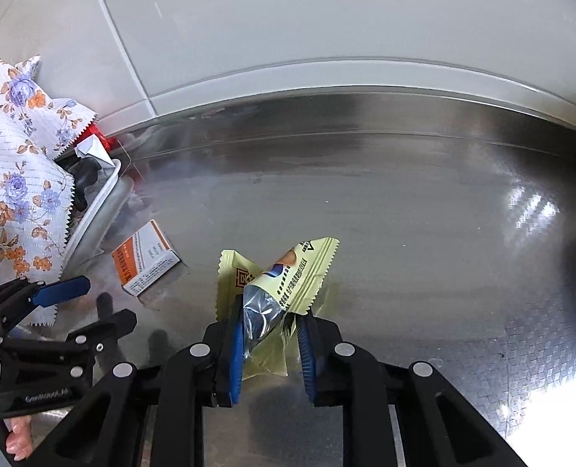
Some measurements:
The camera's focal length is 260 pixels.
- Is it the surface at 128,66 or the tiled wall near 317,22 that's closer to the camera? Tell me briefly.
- The tiled wall near 317,22, by the look of it.
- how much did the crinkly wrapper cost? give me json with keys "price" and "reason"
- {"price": null, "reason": "can't tell what it cost from a photo"}
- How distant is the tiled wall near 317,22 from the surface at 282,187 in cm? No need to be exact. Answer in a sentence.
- They're about 16 cm apart.
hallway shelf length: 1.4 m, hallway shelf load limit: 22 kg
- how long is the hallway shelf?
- 1.4 m
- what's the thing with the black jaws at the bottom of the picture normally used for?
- it's a gripper, used for grabbing, holding and moving objects.
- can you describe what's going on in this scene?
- a black gripper is reaching over a shiny metal counter, with a crumpled yellowish wrapper at its jaws. a small orange and white item lies to the left, near some floral-patterned material at the edge. behind the counter there's a pale wall with a light bouncing off the metal on the right.
